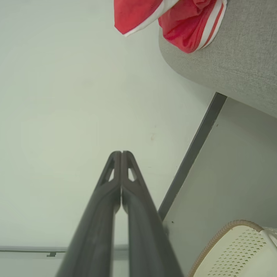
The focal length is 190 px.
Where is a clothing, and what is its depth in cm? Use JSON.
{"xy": [184, 20], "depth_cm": 24.1}
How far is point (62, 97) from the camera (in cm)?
54.4
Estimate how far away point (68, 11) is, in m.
0.44
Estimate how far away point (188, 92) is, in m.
0.61
